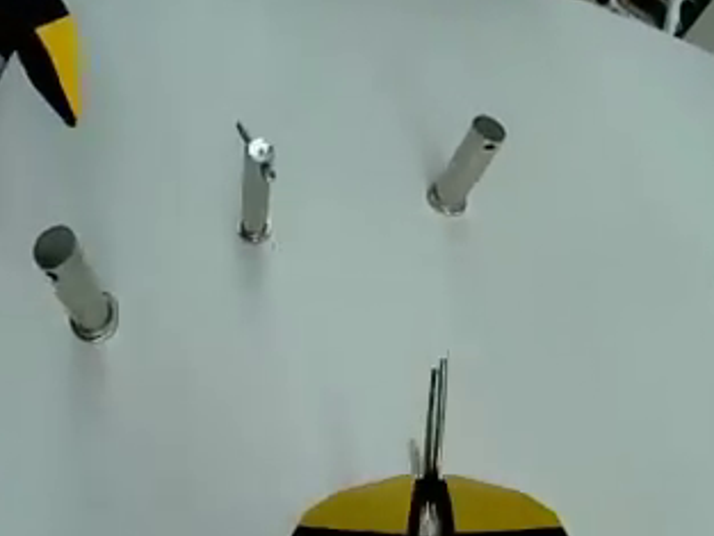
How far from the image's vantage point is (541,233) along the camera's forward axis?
300 mm

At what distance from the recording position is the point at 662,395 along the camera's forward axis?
258mm

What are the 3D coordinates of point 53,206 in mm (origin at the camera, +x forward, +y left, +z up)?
(234, 173, 34)

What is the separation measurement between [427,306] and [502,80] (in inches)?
9.36

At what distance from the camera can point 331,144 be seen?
297mm

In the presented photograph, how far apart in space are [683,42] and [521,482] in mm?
788

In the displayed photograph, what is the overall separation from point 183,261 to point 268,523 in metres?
0.133

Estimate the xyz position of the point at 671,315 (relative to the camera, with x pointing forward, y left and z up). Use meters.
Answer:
(0.293, -0.224, -0.035)

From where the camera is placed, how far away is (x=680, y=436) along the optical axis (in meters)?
0.245

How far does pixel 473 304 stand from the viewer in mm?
261

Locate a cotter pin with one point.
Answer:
[436, 400]

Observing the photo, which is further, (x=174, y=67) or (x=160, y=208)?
(x=174, y=67)

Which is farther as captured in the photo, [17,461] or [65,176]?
[65,176]

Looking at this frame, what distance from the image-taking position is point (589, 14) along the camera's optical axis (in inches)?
20.91

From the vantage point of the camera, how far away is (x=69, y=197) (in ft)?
0.783

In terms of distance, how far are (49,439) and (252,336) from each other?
0.112 metres

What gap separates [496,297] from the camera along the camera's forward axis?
0.875 feet
